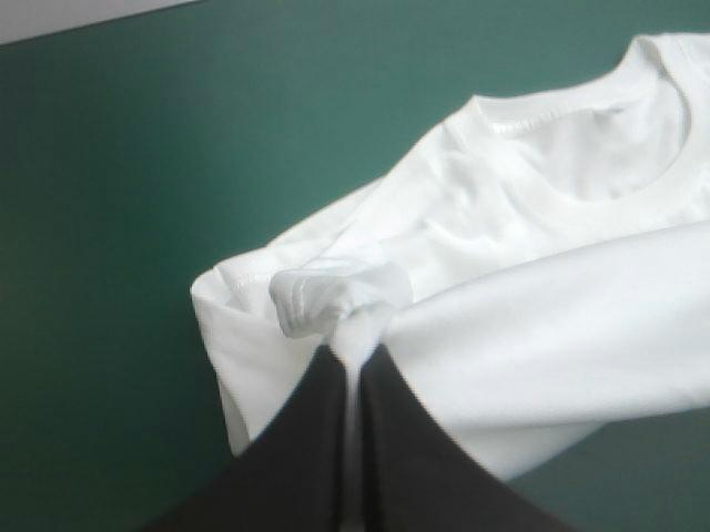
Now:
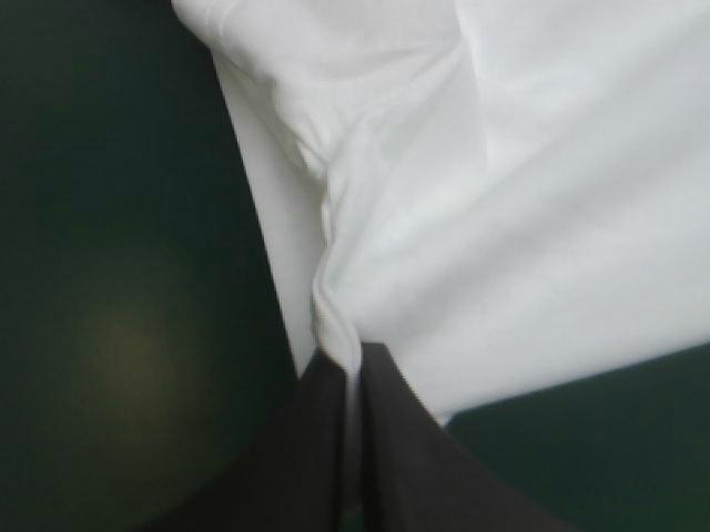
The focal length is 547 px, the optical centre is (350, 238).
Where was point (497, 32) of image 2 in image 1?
out of view
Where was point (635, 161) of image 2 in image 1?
out of view
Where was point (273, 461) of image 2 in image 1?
on the gripper
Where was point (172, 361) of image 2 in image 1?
out of view
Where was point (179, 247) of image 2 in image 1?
out of view
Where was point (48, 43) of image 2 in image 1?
out of view
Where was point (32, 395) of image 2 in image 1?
out of view
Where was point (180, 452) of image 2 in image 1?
out of view
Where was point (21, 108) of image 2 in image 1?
out of view
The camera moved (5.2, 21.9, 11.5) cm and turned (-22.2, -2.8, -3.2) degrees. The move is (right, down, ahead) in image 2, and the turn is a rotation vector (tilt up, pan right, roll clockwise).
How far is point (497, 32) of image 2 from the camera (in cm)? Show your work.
Match in image 1: out of view, so can't triangulate
Estimated depth: about 17.8 cm
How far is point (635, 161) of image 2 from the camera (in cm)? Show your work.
Match in image 1: out of view, so can't triangulate
Estimated depth: about 17.8 cm
